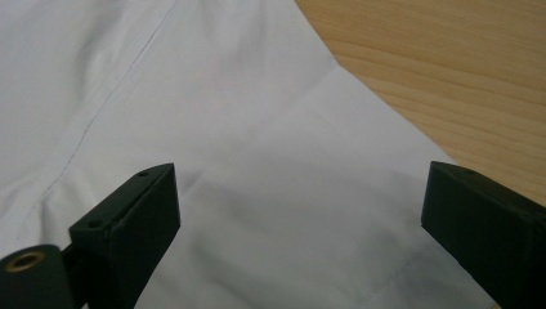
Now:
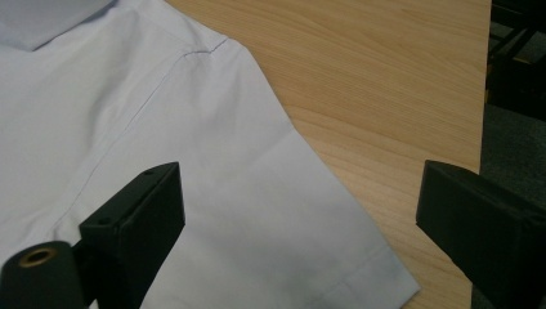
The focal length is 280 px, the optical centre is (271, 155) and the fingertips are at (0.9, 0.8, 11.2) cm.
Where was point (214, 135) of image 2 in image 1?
[239, 76]
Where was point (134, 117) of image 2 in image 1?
[136, 60]
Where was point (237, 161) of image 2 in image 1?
[271, 105]
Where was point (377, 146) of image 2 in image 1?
[444, 79]
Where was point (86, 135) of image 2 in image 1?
[76, 85]
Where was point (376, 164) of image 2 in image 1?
[447, 100]
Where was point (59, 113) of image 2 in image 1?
[39, 61]
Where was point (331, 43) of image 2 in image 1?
out of view
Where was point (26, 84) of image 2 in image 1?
out of view
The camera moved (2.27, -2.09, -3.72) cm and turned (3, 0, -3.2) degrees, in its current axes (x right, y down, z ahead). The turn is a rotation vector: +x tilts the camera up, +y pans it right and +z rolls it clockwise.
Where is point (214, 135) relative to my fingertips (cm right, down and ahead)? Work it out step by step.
In image 1: (239, 76)
Lens distortion: small
With the camera's turn undone = (239, 76) rotated by (-3, 0, 3.2) degrees = (243, 90)
Disparity in y = 90 - 135 = -45 px
Pixels from centre = 90 - 155 = -65 px
Depth = (focal length * move down - pixels from centre * move ahead) / disparity = (280 * (-2.09) - (-65) * (-3.72)) / (-45) = (-585.2 - 241.8) / (-45) = -827 / (-45) = 18.4 cm
Right of the camera = (x - centre x) * depth / focal length = (214 - 271) * 18.4 / 280 = -3.7 cm
Down from the camera = (y - centre y) * depth / focal length = (135 - 155) * 18.4 / 280 = -1.3 cm
Offset = (right, down, depth) - fingertips = (-3.7, -1.3, 18.4) - (0.9, 0.8, 11.2) = (-4.6, -2.1, 7.2) cm
Between the fingers? no
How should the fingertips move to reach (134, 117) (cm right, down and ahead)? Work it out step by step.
In image 1: (136, 60)
Lens distortion: small
With the camera's turn undone = (136, 60) rotated by (-3, 0, 3.2) degrees = (143, 69)
Disparity in y = 69 - 117 = -48 px
Pixels from centre = 69 - 155 = -86 px
Depth = (focal length * move down - pixels from centre * move ahead) / disparity = (280 * (-2.09) - (-86) * (-3.72)) / (-48) = (-585.2 - 319.92) / (-48) = -905.12 / (-48) = 18.9 cm
Right of the camera = (x - centre x) * depth / focal length = (134 - 271) * 18.9 / 280 = -9.2 cm
Down from the camera = (y - centre y) * depth / focal length = (117 - 155) * 18.9 / 280 = -2.6 cm
Offset = (right, down, depth) - fingertips = (-9.2, -2.6, 18.9) - (0.9, 0.8, 11.2) = (-10.1, -3.4, 7.7) cm
Between the fingers? no
